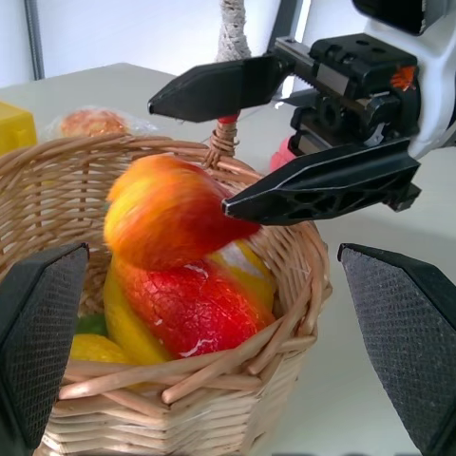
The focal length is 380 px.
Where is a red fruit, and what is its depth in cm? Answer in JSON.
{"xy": [196, 303], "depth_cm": 17.6}
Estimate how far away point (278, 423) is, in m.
0.204
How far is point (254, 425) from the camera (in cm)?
16.8
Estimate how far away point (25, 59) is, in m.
0.903
